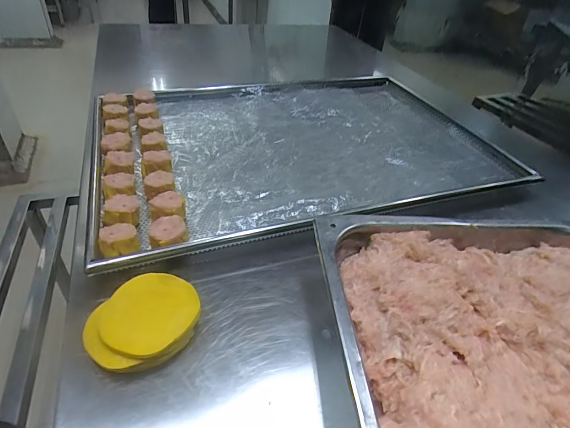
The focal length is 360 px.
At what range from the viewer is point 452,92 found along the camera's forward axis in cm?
164.8

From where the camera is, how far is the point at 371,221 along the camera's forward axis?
1.175 feet

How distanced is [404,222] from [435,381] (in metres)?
0.154

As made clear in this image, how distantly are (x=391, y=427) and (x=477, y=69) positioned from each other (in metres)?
1.706

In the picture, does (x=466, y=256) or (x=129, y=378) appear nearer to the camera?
(x=129, y=378)

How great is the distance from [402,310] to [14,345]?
4.019ft

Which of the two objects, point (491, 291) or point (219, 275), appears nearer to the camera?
point (491, 291)

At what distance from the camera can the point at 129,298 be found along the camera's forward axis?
1.039ft

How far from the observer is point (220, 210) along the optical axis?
46.1 cm

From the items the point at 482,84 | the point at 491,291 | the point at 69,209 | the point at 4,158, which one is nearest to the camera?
the point at 491,291

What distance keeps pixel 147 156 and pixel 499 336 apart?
1.512ft

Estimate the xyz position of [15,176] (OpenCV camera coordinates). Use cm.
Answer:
(-136.9, -19.2, 180.9)

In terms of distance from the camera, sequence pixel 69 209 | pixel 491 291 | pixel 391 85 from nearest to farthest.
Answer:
pixel 491 291
pixel 391 85
pixel 69 209

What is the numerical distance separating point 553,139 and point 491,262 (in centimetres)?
125.1

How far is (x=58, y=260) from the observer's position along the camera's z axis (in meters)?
1.030

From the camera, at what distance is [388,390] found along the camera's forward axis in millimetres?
272

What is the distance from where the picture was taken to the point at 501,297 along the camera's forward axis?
0.327 m

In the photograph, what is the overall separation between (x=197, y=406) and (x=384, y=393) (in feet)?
0.476

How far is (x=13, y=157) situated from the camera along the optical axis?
1779mm

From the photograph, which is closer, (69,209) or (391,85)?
(391,85)

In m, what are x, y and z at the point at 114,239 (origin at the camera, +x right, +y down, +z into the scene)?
(-0.174, 0.025, 0.363)

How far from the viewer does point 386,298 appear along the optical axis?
0.987 feet

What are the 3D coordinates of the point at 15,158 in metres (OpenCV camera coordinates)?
(-1.354, -0.277, 1.792)
